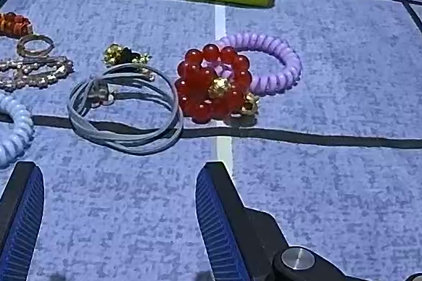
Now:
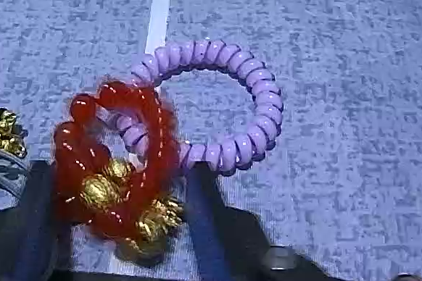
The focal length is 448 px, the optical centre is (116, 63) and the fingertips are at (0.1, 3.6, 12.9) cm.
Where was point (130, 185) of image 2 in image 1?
[234, 87]
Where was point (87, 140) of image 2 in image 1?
[200, 61]
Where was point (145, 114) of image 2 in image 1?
[232, 59]
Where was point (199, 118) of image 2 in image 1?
[252, 66]
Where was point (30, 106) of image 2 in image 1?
[152, 58]
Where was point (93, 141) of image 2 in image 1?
[206, 68]
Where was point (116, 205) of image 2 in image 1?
[228, 94]
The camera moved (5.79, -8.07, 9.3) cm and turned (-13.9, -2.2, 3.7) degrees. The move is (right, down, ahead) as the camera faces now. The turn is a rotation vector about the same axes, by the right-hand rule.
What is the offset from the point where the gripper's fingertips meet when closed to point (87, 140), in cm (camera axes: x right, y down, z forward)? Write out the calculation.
Match in image 1: (200, 61)
Lens distortion: small
Corrected for the turn = (200, 61) rotated by (13.9, 2.2, -3.7) degrees = (217, -57)
Parallax in y = -57 - 140 = -197 px
Pixels from centre = -57 - 63 = -120 px
Depth = (focal length · move down - pixels from centre · move ahead) / parallax = (448 · (-8.07) - (-120) · 9.3) / (-197) = (-3615.36 - (-1116)) / (-197) = -2499.36 / (-197) = 12.7 cm
Right of the camera = (x - centre x) · depth / focal length = (87 - 116) · 12.7 / 448 = -0.8 cm
Down from the camera = (y - centre y) · depth / focal length = (140 - 63) · 12.7 / 448 = 2.2 cm
From the fingertips = (right, down, depth) - fingertips = (-0.8, 2.2, 12.7) - (0.1, 3.6, 12.9) = (-0.9, -1.4, -0.2) cm
Between the fingers? maybe
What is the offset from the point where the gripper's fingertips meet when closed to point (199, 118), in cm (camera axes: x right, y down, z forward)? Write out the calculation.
Match in image 1: (252, 66)
Lens distortion: small
Corrected for the turn = (252, 66) rotated by (13.9, 2.2, -3.7) degrees = (272, -55)
Parallax in y = -55 - 118 = -173 px
Pixels from centre = -55 - 63 = -118 px
Depth = (focal length · move down - pixels from centre · move ahead) / parallax = (448 · (-8.07) - (-118) · 9.3) / (-173) = (-3615.36 - (-1097.4)) / (-173) = -2517.96 / (-173) = 14.6 cm
Right of the camera = (x - centre x) · depth / focal length = (199 - 116) · 14.6 / 448 = 2.7 cm
Down from the camera = (y - centre y) · depth / focal length = (118 - 63) · 14.6 / 448 = 1.8 cm
From the fingertips = (right, down, depth) - fingertips = (2.7, 1.8, 14.6) - (0.1, 3.6, 12.9) = (2.6, -1.8, 1.7) cm
Between the fingers? no
